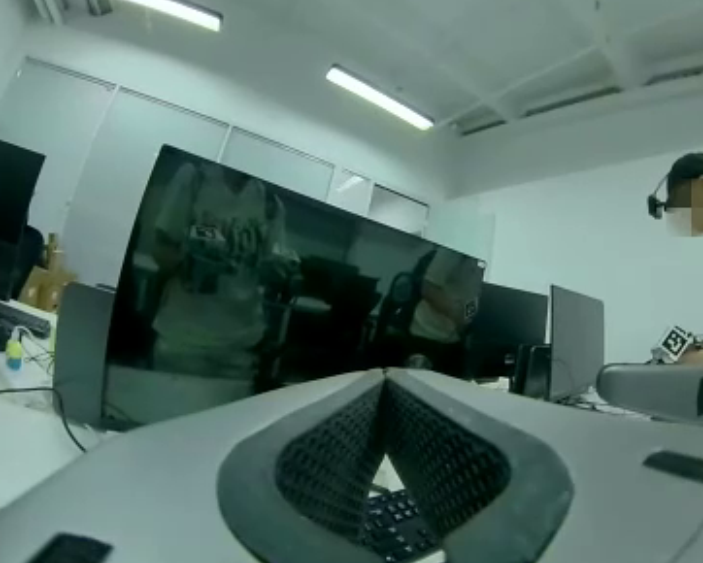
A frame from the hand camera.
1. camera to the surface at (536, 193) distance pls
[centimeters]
Maybe 268.1 cm.
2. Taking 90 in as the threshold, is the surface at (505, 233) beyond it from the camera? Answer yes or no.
yes
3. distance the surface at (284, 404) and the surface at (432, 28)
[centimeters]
My estimate is 325.7 cm.
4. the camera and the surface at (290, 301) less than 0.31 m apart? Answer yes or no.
no
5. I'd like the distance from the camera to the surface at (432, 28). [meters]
The depth is 2.096 m.
